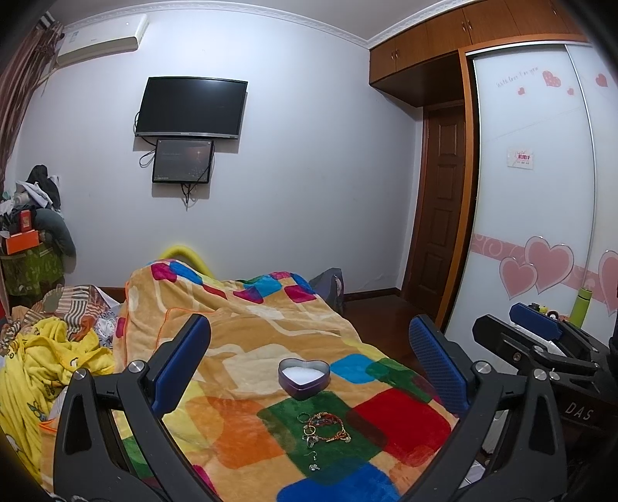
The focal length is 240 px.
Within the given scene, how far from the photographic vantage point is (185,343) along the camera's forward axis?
0.085 metres

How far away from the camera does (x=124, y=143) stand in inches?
44.01

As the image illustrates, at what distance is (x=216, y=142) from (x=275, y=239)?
0.827m

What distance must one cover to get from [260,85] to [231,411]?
72.36 inches

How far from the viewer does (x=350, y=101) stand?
171.8cm

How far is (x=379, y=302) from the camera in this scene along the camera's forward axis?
223.7 cm

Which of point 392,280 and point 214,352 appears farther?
point 392,280

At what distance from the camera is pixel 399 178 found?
2.117 meters

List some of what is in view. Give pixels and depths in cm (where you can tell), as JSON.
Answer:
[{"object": "purple heart-shaped tin", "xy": [304, 377], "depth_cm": 40.1}, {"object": "patchwork blanket", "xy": [240, 348], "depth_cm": 49.2}, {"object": "earring", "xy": [314, 465]}, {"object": "red-and-gold beaded bracelet", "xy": [328, 424]}, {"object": "wall TV", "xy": [191, 106], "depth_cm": 120.2}]

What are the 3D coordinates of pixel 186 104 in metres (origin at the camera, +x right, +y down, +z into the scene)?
(-0.801, -0.937, 1.184)

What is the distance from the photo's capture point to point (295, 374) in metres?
0.409

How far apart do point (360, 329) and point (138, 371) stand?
5.996ft

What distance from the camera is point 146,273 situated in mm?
697

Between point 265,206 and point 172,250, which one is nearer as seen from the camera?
point 172,250

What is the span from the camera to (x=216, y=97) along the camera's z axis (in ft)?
4.104

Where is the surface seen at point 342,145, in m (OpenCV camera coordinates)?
(0.270, -0.844, 1.790)

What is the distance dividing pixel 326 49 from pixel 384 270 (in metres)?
2.180
